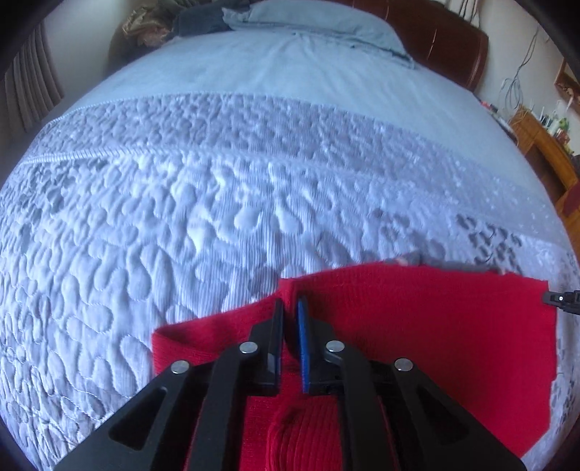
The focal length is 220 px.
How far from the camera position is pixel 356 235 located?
6.97 inches

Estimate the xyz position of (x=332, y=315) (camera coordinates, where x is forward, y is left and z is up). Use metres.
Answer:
(0.133, -0.027, -0.043)

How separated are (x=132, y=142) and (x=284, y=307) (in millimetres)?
244

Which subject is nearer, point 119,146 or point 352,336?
point 352,336

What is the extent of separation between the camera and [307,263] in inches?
6.11

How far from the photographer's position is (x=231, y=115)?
0.235 m

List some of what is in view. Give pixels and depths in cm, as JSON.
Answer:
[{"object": "quilted bedspread", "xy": [181, 217], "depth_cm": 15.3}, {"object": "red knit sweater", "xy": [417, 326], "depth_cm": 13.6}]

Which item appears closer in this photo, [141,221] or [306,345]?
[306,345]

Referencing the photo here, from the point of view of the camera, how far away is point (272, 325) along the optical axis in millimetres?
94

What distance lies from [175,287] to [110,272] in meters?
0.055

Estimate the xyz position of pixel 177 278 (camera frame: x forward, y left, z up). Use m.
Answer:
(0.131, 0.073, -0.021)

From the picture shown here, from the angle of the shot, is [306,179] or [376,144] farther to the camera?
[376,144]

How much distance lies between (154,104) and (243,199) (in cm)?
24.9

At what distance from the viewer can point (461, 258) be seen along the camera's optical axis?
7.49 inches

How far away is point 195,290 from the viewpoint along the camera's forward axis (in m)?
0.130

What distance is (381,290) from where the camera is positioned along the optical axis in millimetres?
146

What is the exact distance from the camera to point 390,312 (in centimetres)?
13.9

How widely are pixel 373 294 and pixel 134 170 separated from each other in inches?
9.28
